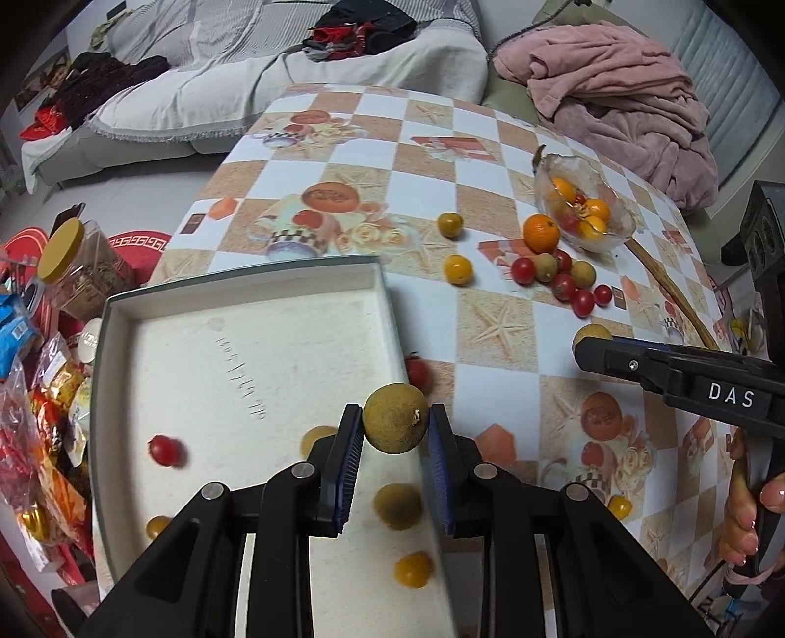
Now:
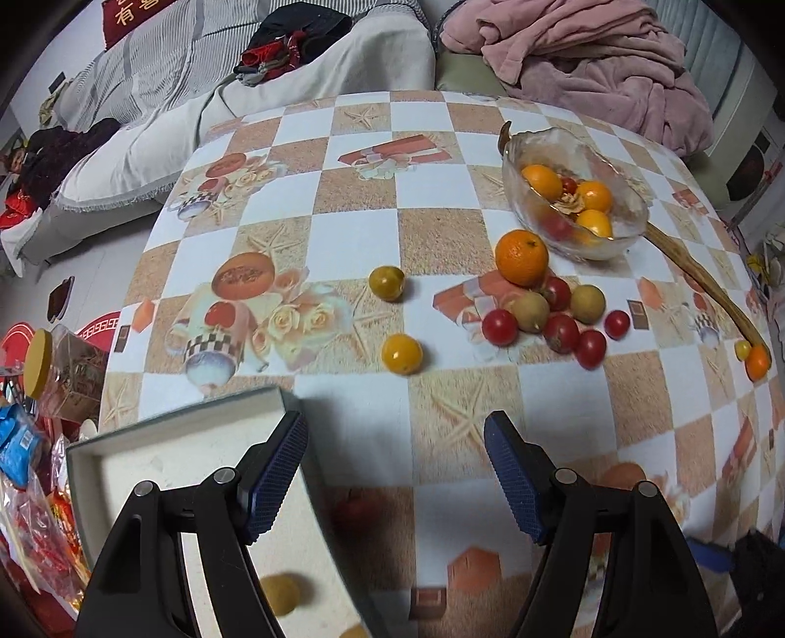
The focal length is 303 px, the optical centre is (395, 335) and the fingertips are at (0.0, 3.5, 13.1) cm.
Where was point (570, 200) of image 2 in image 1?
[579, 208]
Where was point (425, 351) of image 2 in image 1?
[472, 273]
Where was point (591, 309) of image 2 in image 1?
[586, 276]
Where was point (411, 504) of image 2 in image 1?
[453, 376]
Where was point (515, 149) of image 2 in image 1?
[547, 164]
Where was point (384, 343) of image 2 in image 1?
[445, 260]
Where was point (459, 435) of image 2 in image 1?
[490, 334]
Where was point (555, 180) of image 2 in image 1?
[571, 193]
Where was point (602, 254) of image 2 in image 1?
[596, 247]
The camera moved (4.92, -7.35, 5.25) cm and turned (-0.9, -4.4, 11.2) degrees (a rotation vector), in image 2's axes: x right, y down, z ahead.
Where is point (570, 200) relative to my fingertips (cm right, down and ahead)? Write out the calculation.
In image 1: (579, 208)
Lens distortion: too large to triangulate
Estimated depth ≈ 19.6 cm
Right of the camera ≈ 14.1 cm
Down from the camera ≈ -10.8 cm
From the fingertips = (right, down, depth) - fingertips = (14.1, -10.8, 19.6) - (0.0, 3.5, 13.1) = (14.1, -14.3, 6.5) cm
Between the fingers? no
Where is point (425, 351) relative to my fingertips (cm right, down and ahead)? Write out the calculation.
In image 1: (472, 273)
Lens distortion: small
With the camera's turn undone = (472, 273) rotated by (0.9, 4.4, -11.2) degrees = (483, 250)
Shift in y = 250 - 351 = -101 px
Pixels from centre = 250 - 335 = -85 px
Depth = (focal length × move down - pixels from centre × move ahead) / shift = (303 × (-7.35) - (-85) × 5.25) / (-101) = (-2227.05 - (-446.25)) / (-101) = -1780.8 / (-101) = 17.6 cm
Right of the camera = (x - centre x) × depth / focal length = (425 - 395) × 17.6 / 303 = 1.7 cm
Down from the camera = (y - centre y) × depth / focal length = (351 - 335) × 17.6 / 303 = 0.9 cm
From the fingertips = (right, down, depth) - fingertips = (1.7, 0.9, 17.6) - (0.0, 3.5, 13.1) = (1.7, -2.6, 4.5) cm
Between the fingers? no
